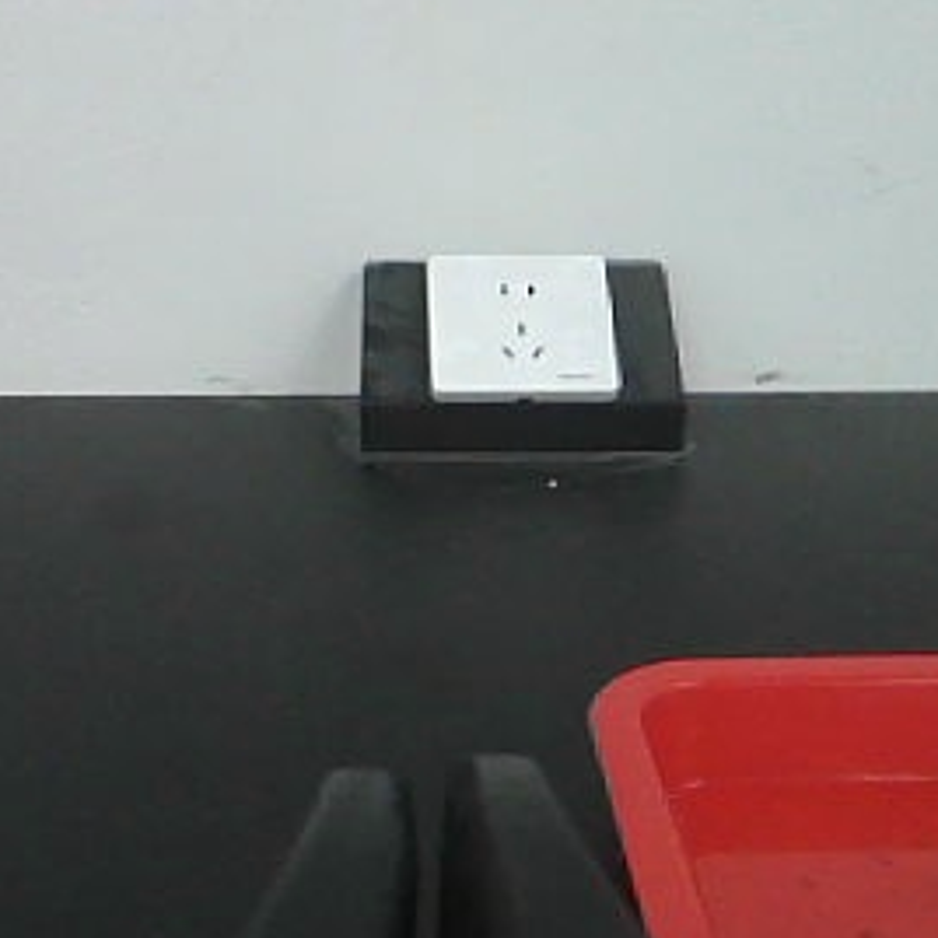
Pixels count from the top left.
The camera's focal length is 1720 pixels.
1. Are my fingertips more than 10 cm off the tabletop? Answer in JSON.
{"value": true}
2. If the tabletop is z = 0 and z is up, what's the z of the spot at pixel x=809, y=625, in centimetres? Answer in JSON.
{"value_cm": 0.0}
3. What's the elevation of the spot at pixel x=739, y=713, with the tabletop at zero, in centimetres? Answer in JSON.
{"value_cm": 2.4}
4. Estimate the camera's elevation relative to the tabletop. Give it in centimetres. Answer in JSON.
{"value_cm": 26.4}
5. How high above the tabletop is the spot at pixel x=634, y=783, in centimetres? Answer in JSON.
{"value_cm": 3.4}
